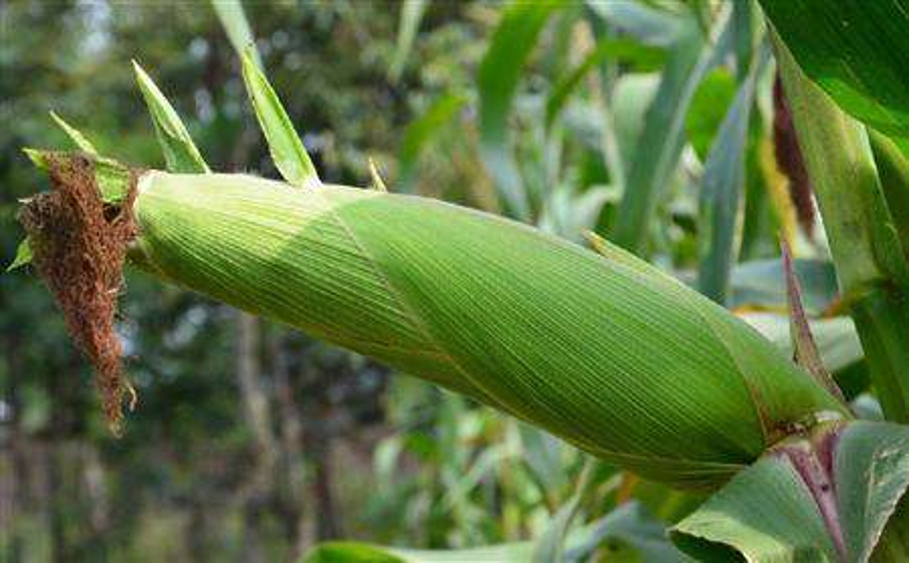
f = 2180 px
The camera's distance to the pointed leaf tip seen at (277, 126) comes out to 67 cm.
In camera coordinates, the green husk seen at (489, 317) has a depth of 64 cm.
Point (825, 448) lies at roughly 64 cm from the camera.
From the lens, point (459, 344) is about 64 cm away.
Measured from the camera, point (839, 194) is 69 cm away.
